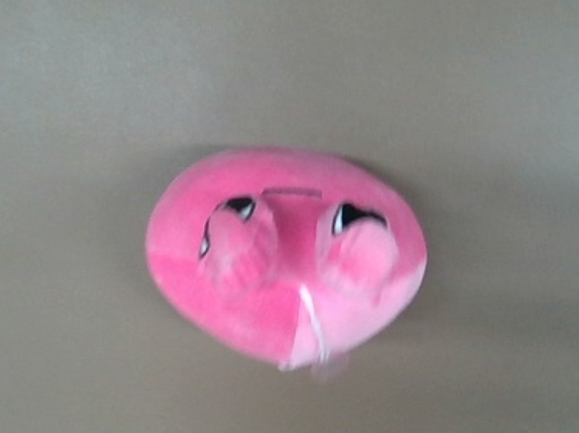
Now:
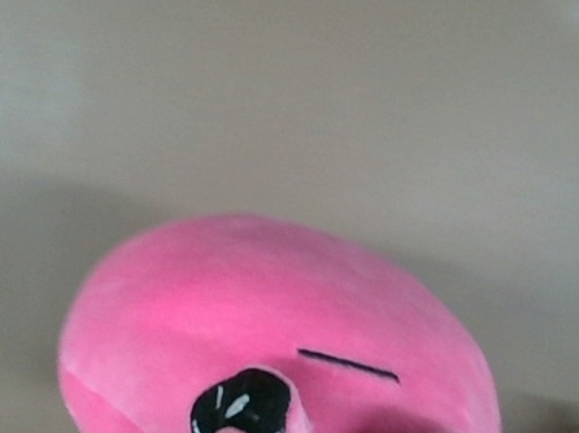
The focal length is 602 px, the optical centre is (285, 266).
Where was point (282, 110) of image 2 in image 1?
[577, 45]
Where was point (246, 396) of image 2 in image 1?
moved
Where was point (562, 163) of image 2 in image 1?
out of view
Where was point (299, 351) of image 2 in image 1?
moved
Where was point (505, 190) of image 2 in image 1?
out of view
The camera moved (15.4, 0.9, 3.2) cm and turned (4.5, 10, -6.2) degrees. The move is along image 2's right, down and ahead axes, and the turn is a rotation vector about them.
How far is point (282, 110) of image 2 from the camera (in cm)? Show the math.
In image 1: (577, 45)
Lens distortion: small
With the camera's turn undone = (577, 45) rotated by (-4.5, -10, 6.2) degrees = (469, 134)
Shift in x = 469 - 282 = 187 px
Pixels from centre = 469 - 285 = 184 px
Depth = (focal length * move right - pixels from centre * move ahead) / shift = (602 * 15.4 - 184 * 3.2) / 187 = (9270.8 - 588.8) / 187 = 8682 / 187 = 46.4 cm
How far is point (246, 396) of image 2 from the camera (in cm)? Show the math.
In image 1: it moved, so can't triangulate
Depth: about 15.3 cm
